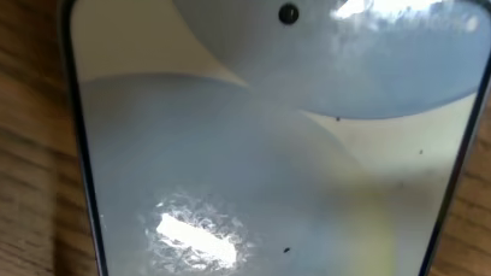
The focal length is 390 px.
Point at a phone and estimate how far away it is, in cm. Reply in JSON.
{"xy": [279, 94], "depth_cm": 7.1}
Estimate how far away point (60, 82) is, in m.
0.077
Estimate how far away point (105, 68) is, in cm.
6.7
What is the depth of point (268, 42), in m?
0.067
